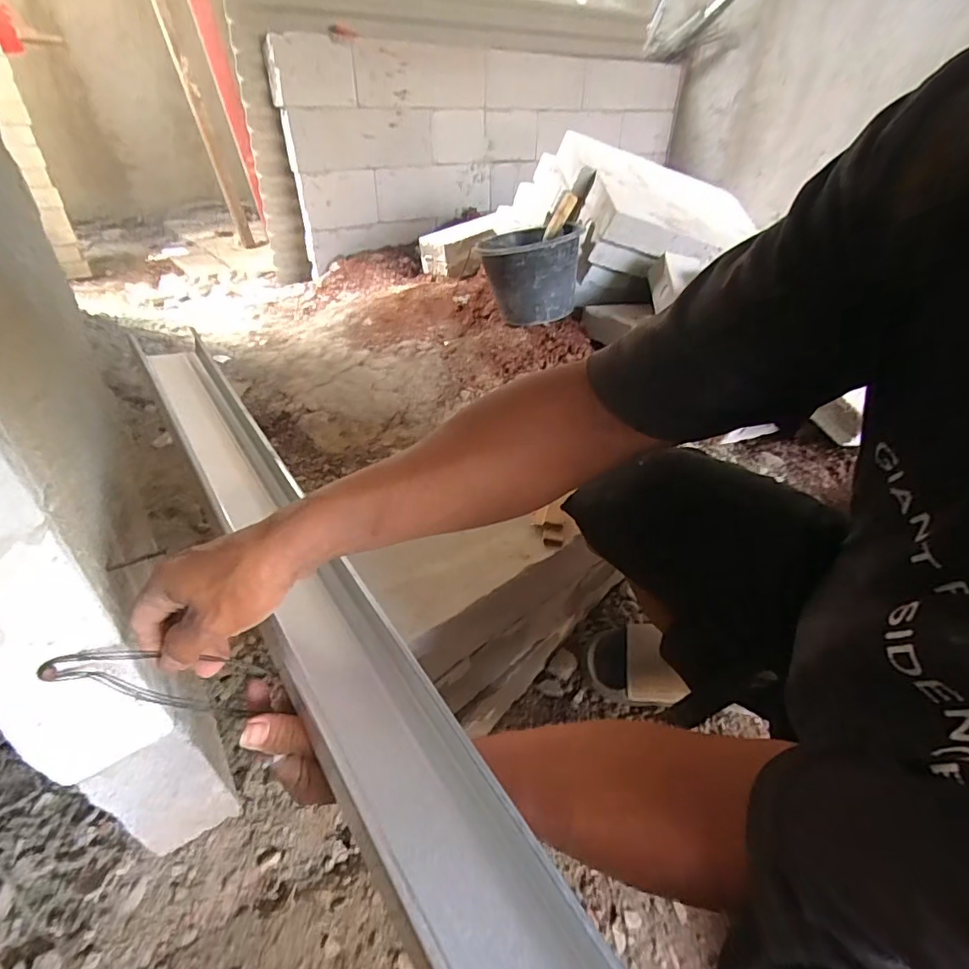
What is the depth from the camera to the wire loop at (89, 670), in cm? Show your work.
Opposite edges: (35, 674), (255, 708)
Physical size across the view ~ 14.4 cm
Apparent size = sqrt((255 - 35)**2 + (708 - 674)**2) = 223 px
Focal length ~ 500 px
Distance = focal length * physical size / apparent size = 500 * 14.4 / 223 = 32.3 cm
